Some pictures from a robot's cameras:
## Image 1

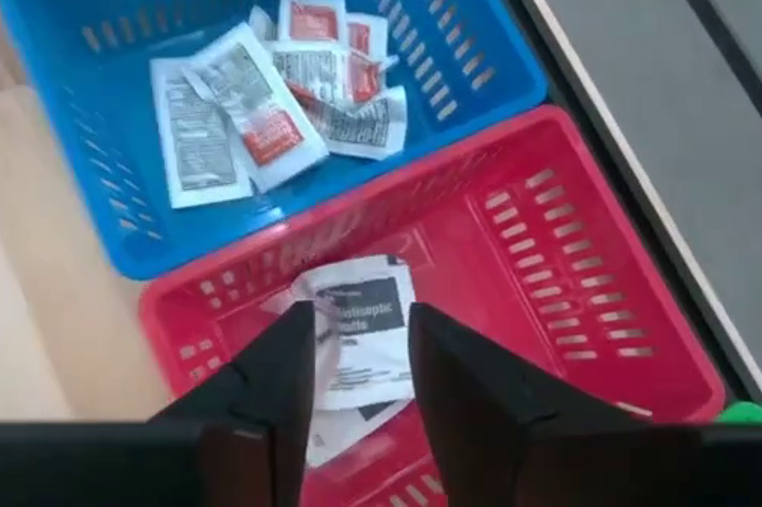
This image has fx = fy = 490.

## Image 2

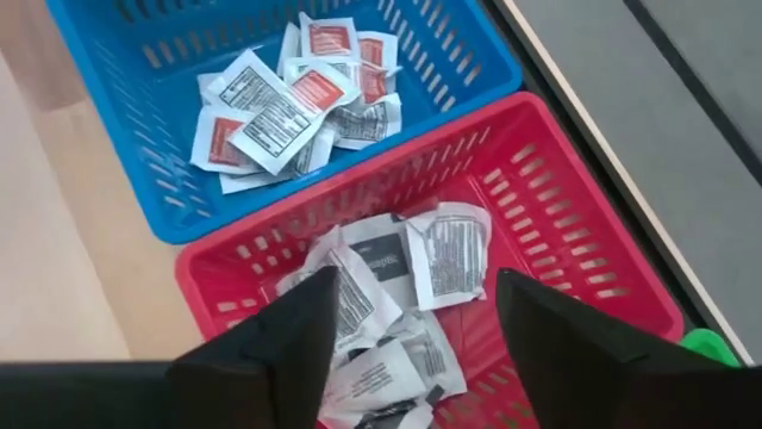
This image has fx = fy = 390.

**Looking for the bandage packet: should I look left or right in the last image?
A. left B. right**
A

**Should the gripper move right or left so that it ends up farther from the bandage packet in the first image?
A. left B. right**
B

